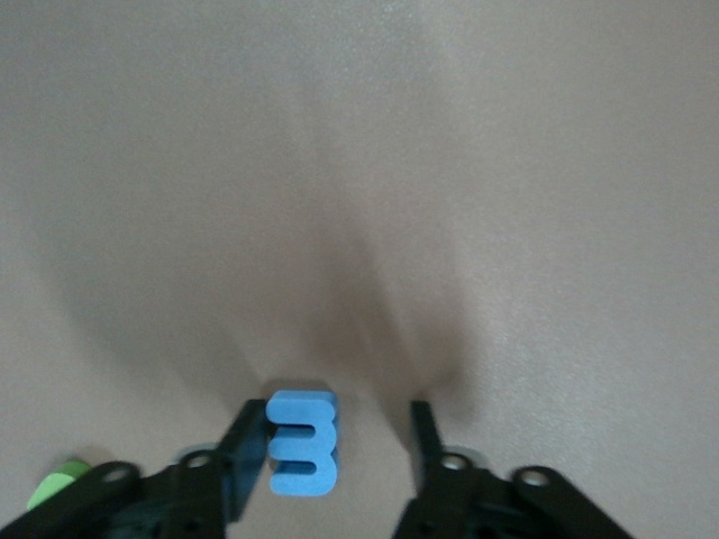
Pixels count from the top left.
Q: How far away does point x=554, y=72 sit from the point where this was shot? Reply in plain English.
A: It's roughly 0.133 m from the lens.
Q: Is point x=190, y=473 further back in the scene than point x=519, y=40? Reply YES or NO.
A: NO
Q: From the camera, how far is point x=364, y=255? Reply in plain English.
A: 0.146 m.
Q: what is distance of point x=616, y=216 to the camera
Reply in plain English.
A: Around 0.138 m.
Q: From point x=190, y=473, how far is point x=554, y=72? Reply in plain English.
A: roughly 0.154 m
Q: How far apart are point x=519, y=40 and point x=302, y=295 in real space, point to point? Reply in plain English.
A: Estimated: 0.106 m.
